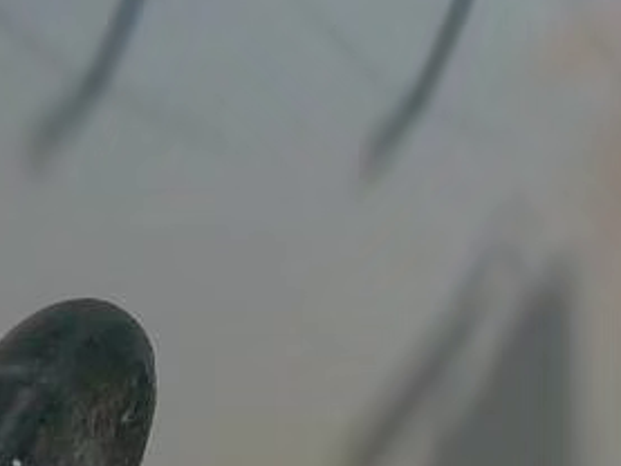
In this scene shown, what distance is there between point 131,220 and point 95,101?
0.080 ft

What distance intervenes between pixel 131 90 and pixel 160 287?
41 mm

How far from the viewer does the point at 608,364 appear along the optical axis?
22.4 centimetres

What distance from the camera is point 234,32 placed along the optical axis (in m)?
0.183

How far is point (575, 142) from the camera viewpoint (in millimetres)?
205

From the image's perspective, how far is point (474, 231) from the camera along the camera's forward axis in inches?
8.09

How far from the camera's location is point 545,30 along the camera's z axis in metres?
0.196

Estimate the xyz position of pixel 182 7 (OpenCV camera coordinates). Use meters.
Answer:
(-0.024, -0.043, 0.179)

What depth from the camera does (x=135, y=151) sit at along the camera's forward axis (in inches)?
7.25

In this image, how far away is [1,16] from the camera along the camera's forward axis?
173mm

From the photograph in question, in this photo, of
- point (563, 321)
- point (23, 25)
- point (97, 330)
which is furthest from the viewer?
point (563, 321)

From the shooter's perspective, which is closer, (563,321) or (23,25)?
(23,25)

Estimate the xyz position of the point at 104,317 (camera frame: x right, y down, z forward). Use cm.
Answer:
(-2.1, 0.9, 9.5)

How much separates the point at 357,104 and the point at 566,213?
5.7 cm

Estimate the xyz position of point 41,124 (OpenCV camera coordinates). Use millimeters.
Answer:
(-51, -21, 179)

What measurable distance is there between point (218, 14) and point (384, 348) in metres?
0.082

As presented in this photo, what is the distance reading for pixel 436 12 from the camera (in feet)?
0.624

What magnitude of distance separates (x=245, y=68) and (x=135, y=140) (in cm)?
2.6

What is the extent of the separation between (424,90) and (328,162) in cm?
2.5

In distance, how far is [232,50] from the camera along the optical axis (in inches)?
7.21

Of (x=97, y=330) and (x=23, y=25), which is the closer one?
(x=97, y=330)

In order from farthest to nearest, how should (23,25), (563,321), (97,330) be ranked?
1. (563,321)
2. (23,25)
3. (97,330)
